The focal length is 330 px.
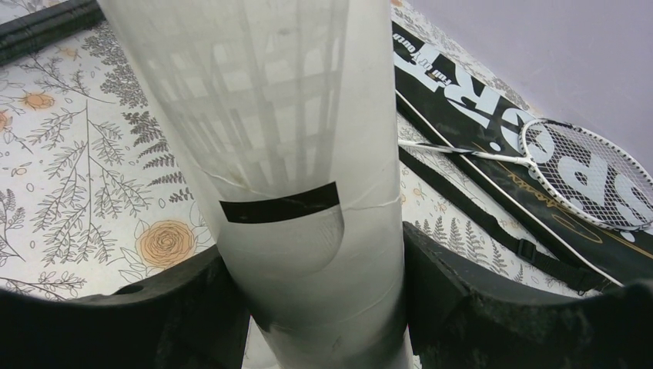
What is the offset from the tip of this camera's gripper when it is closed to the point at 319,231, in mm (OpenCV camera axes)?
(-1, -8, -73)

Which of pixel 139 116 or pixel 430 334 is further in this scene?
pixel 139 116

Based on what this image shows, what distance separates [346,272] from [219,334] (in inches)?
1.69

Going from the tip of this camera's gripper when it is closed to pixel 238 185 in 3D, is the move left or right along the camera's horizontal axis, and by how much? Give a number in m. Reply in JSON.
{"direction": "left", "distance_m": 0.019}

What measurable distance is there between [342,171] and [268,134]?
18 millimetres

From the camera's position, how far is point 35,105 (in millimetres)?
280

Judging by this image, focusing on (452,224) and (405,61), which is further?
(405,61)

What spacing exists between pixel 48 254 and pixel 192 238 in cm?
9.2

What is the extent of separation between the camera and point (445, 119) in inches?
17.42

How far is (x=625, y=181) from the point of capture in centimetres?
49.3

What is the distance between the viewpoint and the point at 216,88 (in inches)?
2.39

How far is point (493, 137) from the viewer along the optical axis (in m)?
0.46

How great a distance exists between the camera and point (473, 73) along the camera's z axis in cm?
56.3

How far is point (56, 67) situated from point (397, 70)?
38.7cm

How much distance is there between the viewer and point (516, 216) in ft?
1.29

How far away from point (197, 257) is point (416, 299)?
0.239ft

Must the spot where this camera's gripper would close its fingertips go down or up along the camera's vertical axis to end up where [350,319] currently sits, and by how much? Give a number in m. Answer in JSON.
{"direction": "down", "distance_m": 0.019}

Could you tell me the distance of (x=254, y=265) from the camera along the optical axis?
0.08 meters

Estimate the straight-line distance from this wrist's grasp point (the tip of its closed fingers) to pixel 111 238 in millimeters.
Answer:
187

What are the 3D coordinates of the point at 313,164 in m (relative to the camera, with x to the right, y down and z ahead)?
(-0.003, -0.005, 0.069)

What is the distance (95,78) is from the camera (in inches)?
12.36

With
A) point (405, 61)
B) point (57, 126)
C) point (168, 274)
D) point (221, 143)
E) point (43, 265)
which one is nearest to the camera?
point (221, 143)

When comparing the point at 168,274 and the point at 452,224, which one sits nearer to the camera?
the point at 168,274

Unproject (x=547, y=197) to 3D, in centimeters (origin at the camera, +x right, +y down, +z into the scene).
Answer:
(28.0, 1.1, 42.4)

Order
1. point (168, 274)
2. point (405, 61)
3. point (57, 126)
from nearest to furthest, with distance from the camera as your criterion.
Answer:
1. point (168, 274)
2. point (57, 126)
3. point (405, 61)

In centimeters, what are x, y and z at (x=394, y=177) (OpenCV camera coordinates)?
(1.7, -0.3, 8.5)

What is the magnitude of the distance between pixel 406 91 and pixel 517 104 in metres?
0.24
